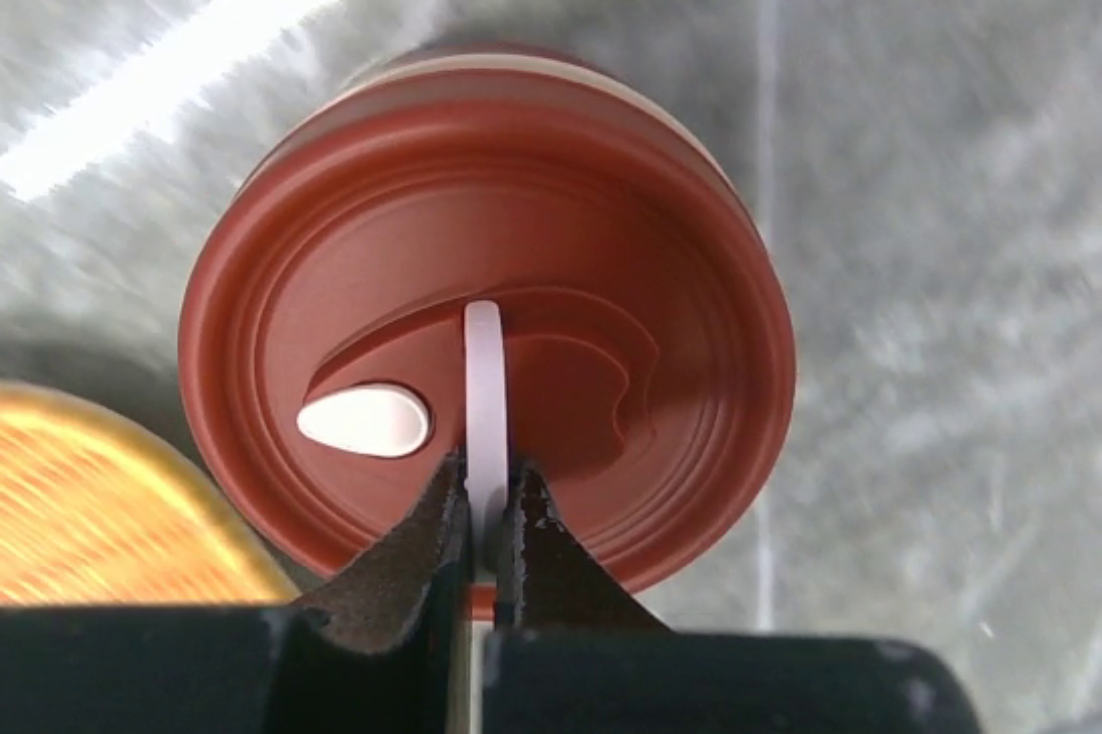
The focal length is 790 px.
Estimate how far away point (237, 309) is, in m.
0.138
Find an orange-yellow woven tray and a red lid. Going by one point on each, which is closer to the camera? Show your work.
Orange-yellow woven tray: pixel (29, 495), depth ≈ 22.1 cm
Red lid: pixel (517, 180), depth ≈ 12.7 cm
Comparison: 12.7 < 22.1
Closer to the camera: red lid
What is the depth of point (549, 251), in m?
0.132
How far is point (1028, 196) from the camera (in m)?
0.204
